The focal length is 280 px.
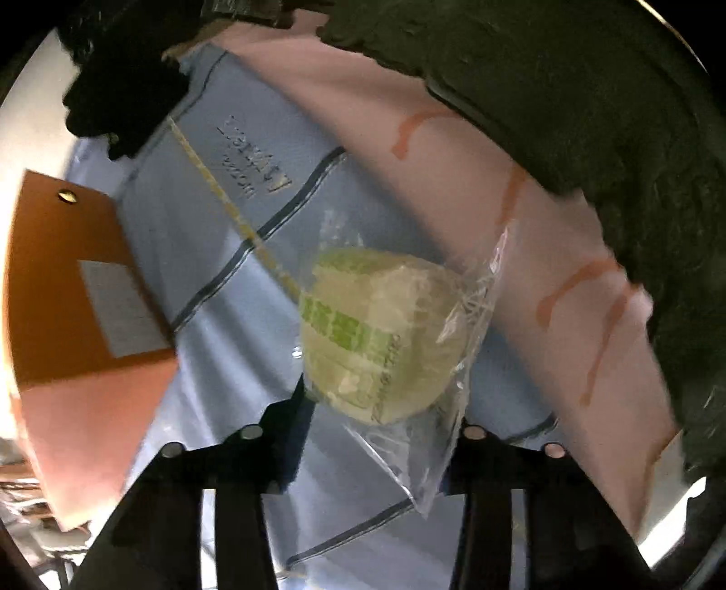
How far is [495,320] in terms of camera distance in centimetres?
13.9

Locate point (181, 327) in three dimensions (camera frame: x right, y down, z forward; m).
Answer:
(-0.127, 0.013, 0.168)

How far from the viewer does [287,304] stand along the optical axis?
157mm

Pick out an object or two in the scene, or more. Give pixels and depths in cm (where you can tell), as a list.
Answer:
- clear wrapper (386, 331)
- tablecloth (218, 253): 16.7 cm

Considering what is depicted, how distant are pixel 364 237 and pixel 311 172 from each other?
0.055 m

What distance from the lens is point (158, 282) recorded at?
17.6 centimetres

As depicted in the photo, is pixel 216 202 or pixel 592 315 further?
pixel 216 202

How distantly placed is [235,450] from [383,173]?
0.503 ft

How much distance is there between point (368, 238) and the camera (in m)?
0.150

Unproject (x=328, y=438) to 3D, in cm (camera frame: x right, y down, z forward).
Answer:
(-2.0, 7.7, 15.3)

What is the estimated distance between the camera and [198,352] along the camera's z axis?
16.6 centimetres

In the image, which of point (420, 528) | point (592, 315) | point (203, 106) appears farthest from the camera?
point (203, 106)

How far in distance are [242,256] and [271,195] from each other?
0.043 meters

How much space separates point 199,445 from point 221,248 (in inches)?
5.86

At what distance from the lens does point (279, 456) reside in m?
0.070

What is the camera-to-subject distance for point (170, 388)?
6.74 inches

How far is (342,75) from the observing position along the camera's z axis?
14.8 cm

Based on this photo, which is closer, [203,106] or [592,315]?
[592,315]
